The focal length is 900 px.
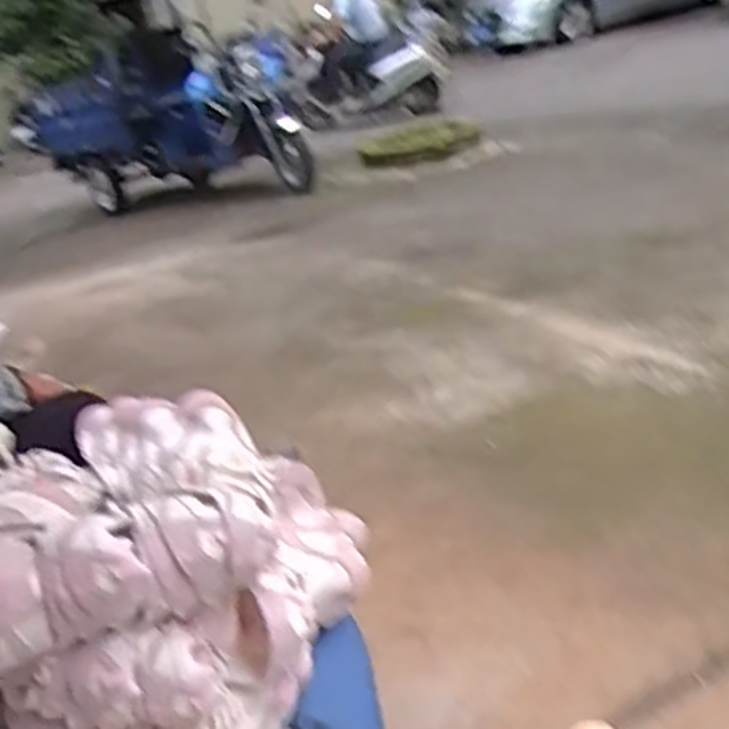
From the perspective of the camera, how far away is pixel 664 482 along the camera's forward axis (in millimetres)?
1609

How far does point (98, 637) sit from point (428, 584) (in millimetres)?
604

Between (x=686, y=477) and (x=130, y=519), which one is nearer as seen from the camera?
(x=130, y=519)

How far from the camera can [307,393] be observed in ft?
8.85

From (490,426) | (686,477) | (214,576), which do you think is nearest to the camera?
(214,576)

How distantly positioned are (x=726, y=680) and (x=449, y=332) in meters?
1.45

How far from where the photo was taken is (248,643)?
1200 mm

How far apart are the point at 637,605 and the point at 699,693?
0.19 meters

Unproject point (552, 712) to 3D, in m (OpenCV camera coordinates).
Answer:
(0.249, 0.461, 1.166)

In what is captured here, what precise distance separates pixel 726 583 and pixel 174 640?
2.737 feet

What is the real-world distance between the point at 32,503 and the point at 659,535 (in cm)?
97.6

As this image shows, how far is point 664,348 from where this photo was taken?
95.34 inches

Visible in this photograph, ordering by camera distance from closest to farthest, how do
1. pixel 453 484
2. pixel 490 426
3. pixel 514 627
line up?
1. pixel 514 627
2. pixel 453 484
3. pixel 490 426

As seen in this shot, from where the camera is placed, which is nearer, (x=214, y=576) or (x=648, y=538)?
(x=214, y=576)

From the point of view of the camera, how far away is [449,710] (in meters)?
1.21

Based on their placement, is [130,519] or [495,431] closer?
[130,519]

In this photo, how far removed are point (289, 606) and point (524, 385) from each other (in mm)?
1224

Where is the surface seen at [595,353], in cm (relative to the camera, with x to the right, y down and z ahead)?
(61.0, -2.9, 237.1)

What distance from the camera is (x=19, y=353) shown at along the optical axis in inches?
70.99

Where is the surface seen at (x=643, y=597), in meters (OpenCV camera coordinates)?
(0.428, 0.357, 1.356)

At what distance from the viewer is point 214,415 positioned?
4.211ft

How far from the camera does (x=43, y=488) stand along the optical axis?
1227mm

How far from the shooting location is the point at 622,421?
6.212 feet
